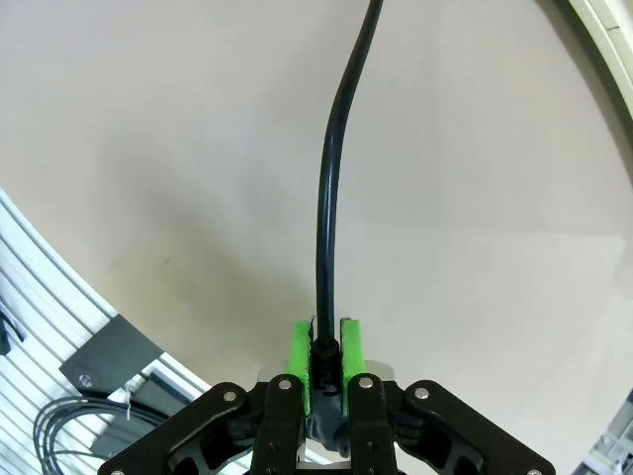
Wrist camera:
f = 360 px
Tell me which of pixel (542, 245) and pixel (356, 276) sits nearer to the lens. Reply in plain English.
Answer:
Comparing pixel (542, 245) and pixel (356, 276), the smaller distance from the camera belongs to pixel (356, 276).
Is the distance from the camera to pixel (423, 14) greater than the distance to pixel (289, 384)? Reply YES or NO.
Answer:
YES
Can you tell how far pixel (501, 378) is from the camera? No need to be exact. Reply in plain English.
Answer:
From where the picture was taken, pixel (501, 378) is about 267 millimetres away.
camera to pixel (169, 42) distance pls
No need to be exact. Reply in plain English.
Answer:
The estimated depth of pixel (169, 42) from the camera is 169 millimetres.
So how far away from us is pixel (323, 303) in this picture? No need to be exact. Reply in plain English.
Answer:
The photo places pixel (323, 303) at a depth of 127 millimetres.
How far is it from pixel (501, 378) over to pixel (323, 303)? No need to be exact. Reply in plain English.
Answer:
The distance separating pixel (501, 378) and pixel (323, 303) is roughly 231 millimetres.
Measure the straight-line distance from pixel (423, 14) to pixel (542, 245). No need to be exact. Reply in plain English.
Answer:
A straight line from pixel (423, 14) to pixel (542, 245) would be 201 millimetres long.
